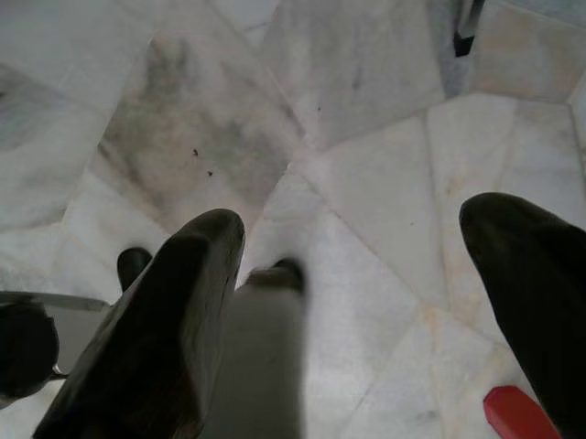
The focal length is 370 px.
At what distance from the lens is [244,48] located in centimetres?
61.5

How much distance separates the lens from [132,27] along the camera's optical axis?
2.029 feet

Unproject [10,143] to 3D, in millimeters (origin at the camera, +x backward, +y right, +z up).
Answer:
(-642, -497, 124)

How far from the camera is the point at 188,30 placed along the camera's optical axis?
2.019 feet

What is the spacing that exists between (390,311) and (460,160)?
282 millimetres

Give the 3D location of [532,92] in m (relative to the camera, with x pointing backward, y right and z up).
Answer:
(-0.605, 0.393, 0.200)

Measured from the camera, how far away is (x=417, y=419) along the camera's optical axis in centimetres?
64.5

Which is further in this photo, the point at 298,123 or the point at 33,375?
the point at 298,123

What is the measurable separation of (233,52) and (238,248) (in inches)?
23.41

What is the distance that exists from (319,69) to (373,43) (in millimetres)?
98

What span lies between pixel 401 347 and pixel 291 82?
490mm

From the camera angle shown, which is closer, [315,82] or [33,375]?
[33,375]

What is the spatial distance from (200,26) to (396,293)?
0.559 metres

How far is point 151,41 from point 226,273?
657 mm

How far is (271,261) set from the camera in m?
0.639

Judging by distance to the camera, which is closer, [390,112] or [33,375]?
[33,375]

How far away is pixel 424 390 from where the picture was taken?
640 millimetres

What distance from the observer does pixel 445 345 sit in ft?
2.079

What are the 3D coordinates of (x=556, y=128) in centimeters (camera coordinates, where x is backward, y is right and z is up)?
(-60.8, 43.4, 14.2)

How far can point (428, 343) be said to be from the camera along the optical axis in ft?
2.083

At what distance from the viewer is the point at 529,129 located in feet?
2.000
